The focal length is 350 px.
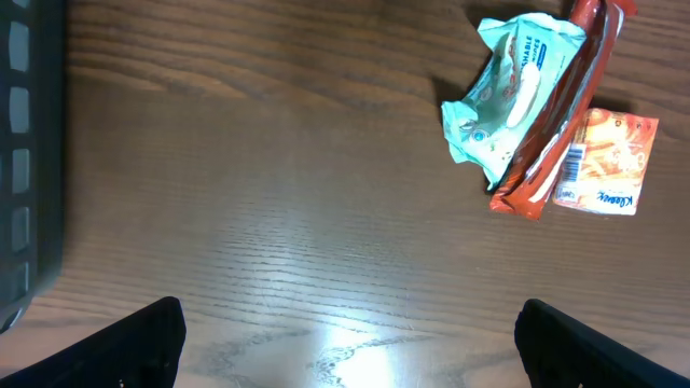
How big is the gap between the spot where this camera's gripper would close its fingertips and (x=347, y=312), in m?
0.205

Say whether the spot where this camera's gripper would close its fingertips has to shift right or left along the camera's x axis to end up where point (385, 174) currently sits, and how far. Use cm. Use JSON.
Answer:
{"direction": "right", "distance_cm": 3.0}

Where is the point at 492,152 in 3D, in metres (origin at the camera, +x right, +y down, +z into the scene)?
(0.100, -0.030, 0.243)

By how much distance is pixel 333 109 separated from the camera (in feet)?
0.882

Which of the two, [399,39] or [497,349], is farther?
[497,349]

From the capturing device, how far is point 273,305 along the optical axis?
11.29 inches

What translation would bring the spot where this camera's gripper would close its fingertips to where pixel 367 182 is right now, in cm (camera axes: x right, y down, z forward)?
(1.6, -4.3, 18.2)

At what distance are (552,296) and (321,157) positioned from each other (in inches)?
8.96

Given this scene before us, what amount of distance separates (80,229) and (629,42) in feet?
1.493

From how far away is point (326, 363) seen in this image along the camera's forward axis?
295 mm

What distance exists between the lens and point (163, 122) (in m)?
0.265

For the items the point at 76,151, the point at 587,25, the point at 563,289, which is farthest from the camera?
the point at 563,289

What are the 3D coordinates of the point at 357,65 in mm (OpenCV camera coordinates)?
(7, -98, 265)

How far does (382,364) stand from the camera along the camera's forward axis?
0.297 meters

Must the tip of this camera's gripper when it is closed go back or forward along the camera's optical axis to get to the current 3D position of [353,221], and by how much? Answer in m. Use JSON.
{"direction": "forward", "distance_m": 0.185}

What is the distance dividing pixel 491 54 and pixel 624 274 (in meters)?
0.219

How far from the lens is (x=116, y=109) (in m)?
0.263

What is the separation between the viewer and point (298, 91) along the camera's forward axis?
0.266 meters

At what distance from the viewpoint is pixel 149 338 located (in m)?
0.083

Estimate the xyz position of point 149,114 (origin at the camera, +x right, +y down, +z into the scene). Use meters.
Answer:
(-0.151, -0.061, 0.264)

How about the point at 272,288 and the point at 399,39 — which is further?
the point at 272,288

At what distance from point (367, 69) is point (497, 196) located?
13.7 cm

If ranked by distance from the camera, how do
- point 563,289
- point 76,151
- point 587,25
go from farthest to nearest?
point 563,289 > point 76,151 > point 587,25

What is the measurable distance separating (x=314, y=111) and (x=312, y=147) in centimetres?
2.7

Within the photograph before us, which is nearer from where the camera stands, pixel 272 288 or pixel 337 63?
pixel 337 63

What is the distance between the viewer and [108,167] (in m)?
0.268

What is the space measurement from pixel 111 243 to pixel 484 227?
29.9 cm
